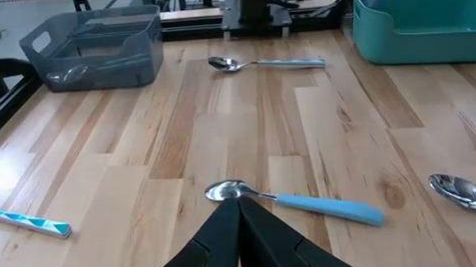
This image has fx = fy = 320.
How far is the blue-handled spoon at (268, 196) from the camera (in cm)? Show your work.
True span ~ 15.7 cm
Edge pixels: (207, 187), (382, 214)
Apparent span = sqrt((382 - 207)**2 + (214 - 187)**2) = 177 px
Depth = focal length * true span / apparent span = 320 * 15.7 / 177 = 28.4 cm
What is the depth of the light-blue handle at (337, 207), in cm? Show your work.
True span ~ 8.3 cm
Edge pixels: (283, 195), (382, 217)
Apparent span = sqrt((382 - 283)**2 + (217 - 195)**2) = 101 px
Depth = focal length * true span / apparent span = 320 * 8.3 / 101 = 26.3 cm
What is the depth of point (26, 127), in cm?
45.0
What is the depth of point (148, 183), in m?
0.34
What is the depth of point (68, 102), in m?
0.49
